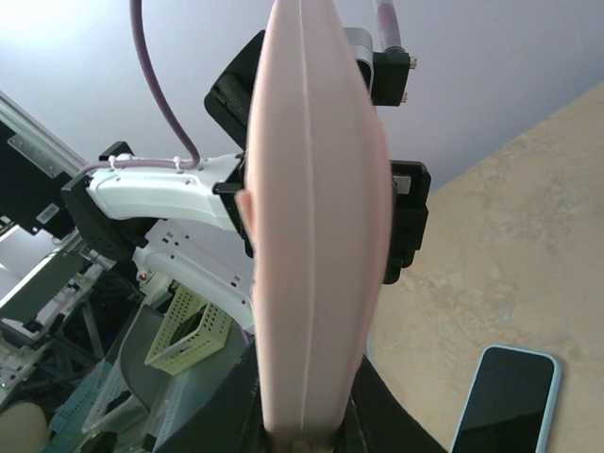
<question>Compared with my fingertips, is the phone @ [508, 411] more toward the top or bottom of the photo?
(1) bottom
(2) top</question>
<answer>1</answer>
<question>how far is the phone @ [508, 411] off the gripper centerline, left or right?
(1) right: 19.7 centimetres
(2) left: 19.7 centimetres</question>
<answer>1</answer>
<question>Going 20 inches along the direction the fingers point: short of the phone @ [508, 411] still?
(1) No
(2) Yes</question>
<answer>1</answer>
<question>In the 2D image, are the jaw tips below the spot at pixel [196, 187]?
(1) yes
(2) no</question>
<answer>1</answer>
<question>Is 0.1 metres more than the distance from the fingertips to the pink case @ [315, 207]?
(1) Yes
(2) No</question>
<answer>1</answer>
